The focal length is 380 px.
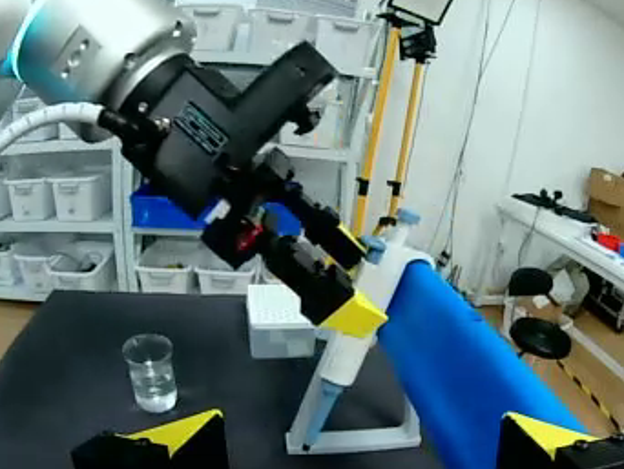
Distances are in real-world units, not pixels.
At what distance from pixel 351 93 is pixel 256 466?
2.054 m

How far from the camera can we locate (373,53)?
1.724 meters

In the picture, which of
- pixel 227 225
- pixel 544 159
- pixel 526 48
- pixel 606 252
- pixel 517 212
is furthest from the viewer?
pixel 544 159

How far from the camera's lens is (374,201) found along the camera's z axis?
8.004 feet

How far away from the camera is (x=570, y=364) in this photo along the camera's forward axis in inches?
74.13

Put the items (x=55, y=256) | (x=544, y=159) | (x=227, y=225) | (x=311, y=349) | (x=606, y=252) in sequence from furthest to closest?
1. (x=544, y=159)
2. (x=55, y=256)
3. (x=606, y=252)
4. (x=311, y=349)
5. (x=227, y=225)

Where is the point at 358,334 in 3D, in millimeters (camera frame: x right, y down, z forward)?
(24, 53, 200)

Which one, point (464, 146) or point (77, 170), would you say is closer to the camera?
point (77, 170)

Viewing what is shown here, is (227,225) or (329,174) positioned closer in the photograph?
(227,225)

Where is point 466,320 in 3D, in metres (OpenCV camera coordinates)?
(0.085, 0.047, 0.198)

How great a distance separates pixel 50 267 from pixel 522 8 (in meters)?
3.434

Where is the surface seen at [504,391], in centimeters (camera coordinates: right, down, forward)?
(8.6, 7.0, 14.7)

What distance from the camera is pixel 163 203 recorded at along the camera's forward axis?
170.6 cm

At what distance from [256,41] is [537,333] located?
6.201ft

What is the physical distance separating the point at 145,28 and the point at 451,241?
268.9 cm

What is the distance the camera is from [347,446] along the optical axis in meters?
0.397

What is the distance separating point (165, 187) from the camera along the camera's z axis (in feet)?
0.650

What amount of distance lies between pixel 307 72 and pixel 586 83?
333.1 centimetres

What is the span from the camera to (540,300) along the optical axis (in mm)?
1963

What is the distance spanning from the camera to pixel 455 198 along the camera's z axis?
2.519m

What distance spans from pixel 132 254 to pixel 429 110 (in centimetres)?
195.6

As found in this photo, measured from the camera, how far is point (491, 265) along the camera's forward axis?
2615 mm

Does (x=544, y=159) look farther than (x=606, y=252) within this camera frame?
Yes
